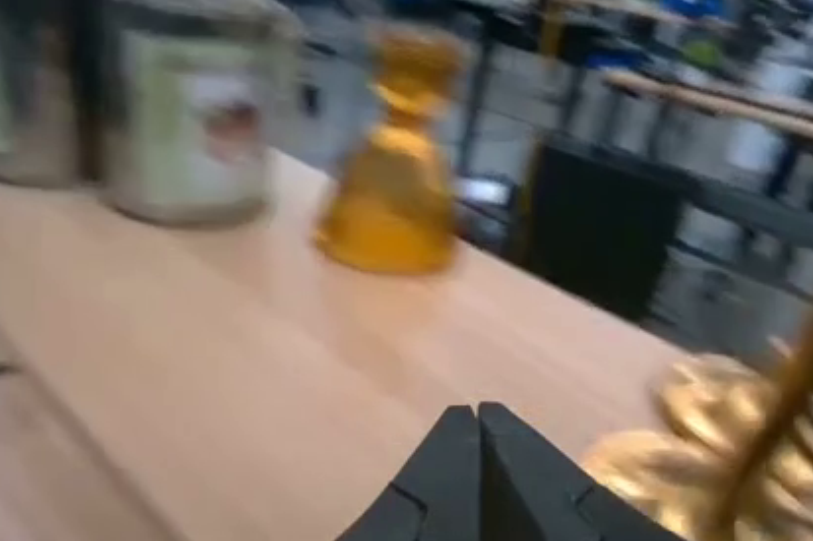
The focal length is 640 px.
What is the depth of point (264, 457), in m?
0.17
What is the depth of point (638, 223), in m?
2.24
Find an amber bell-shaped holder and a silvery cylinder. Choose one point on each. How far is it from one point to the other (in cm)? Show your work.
Amber bell-shaped holder: pixel (386, 223), depth ≈ 27.2 cm
Silvery cylinder: pixel (203, 40), depth ≈ 24.2 cm
Difference in the image plane ≈ 9.5 cm
Depth difference = 27.2 − 24.2 = 3.0 cm
Total distance = √(difference in the image plane² + depth difference²) = √(9.5² + 3.0²) = 10.0 cm
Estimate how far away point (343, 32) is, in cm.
600.0
